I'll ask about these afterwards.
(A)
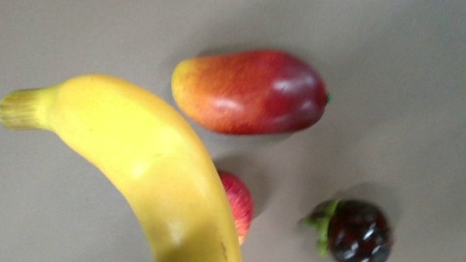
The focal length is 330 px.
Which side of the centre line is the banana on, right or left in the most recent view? left
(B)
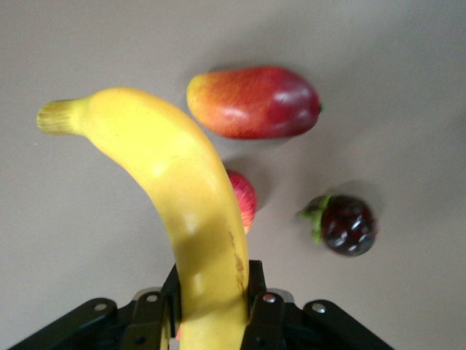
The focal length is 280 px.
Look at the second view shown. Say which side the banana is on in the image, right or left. left
